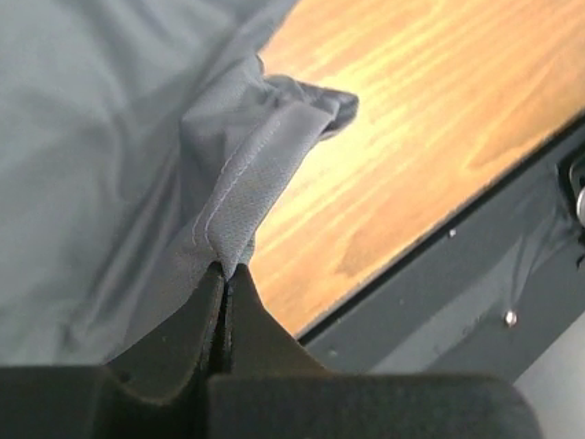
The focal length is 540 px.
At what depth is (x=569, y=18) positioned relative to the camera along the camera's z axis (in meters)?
0.36

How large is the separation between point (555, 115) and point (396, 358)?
191 millimetres

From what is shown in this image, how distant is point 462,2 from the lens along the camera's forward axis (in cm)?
31.0

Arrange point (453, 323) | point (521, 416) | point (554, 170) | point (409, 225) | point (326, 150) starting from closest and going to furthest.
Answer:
point (521, 416)
point (326, 150)
point (409, 225)
point (453, 323)
point (554, 170)

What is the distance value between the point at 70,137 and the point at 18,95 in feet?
0.08

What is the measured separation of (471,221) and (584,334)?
0.15 meters

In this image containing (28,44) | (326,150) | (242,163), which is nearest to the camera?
(242,163)

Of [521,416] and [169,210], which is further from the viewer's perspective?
[169,210]

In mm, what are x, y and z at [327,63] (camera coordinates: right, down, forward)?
(17, -79, 272)

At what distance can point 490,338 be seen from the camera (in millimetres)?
358

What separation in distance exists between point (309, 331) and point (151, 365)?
218 mm

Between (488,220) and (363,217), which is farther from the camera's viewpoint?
(488,220)

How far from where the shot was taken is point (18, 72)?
203 millimetres

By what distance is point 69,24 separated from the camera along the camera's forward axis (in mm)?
209

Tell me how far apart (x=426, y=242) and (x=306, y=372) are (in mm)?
258

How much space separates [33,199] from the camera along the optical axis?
212 millimetres

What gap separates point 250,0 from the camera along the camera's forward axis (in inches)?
9.71

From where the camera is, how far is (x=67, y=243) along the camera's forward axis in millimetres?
222

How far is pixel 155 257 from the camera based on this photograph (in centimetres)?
24.0

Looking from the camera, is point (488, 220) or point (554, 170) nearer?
point (488, 220)

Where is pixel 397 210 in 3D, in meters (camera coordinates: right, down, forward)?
(0.058, -0.005, 0.308)

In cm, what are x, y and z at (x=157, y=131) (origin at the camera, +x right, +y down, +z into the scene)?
(-6.0, -3.9, 23.4)

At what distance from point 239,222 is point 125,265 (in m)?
0.10
